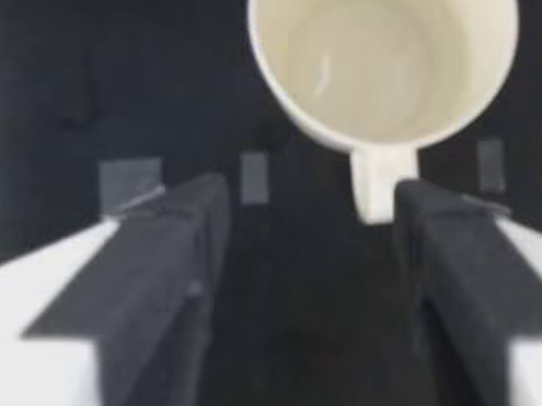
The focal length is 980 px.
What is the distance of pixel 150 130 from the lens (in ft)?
1.203

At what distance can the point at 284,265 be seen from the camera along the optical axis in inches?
14.31

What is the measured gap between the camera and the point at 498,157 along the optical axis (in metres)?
0.367

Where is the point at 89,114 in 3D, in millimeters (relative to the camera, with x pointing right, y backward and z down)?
(-68, -367, -33)

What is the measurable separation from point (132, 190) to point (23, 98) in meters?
0.053

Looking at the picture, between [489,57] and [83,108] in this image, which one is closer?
[489,57]

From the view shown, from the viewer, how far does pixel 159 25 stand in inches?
14.55

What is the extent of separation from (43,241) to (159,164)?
0.051 m

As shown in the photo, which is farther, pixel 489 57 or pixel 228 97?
pixel 228 97

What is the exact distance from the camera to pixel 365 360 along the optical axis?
361 mm

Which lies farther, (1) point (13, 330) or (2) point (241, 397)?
(2) point (241, 397)

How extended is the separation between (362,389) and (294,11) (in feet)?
0.462

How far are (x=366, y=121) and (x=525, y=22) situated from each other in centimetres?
7.3

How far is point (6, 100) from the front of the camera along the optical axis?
367 mm

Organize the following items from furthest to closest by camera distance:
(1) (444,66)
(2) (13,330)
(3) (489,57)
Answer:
(1) (444,66)
(3) (489,57)
(2) (13,330)

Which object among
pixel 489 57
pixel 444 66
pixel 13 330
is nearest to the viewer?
pixel 13 330

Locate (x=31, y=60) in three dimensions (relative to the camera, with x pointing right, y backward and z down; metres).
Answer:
(-0.089, -0.368, -0.053)

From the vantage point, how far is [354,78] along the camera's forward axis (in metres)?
0.368

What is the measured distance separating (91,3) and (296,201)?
0.107m

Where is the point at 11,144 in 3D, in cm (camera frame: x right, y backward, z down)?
(-9.6, -36.6, -2.2)

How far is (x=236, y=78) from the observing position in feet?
1.209

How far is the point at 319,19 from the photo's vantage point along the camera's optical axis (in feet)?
1.211

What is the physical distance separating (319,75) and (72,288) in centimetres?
29.2
